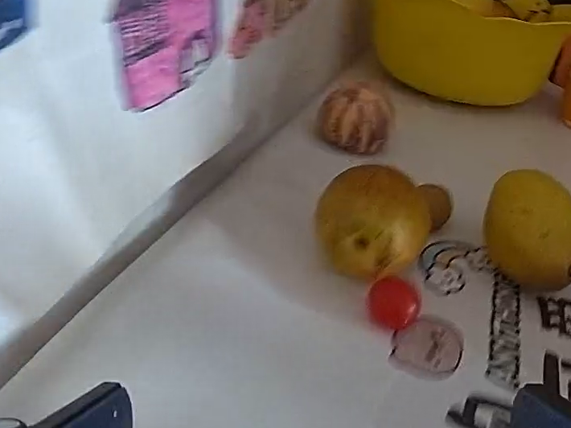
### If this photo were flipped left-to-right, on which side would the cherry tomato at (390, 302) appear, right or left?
Left

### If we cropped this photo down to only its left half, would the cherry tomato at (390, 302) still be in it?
No

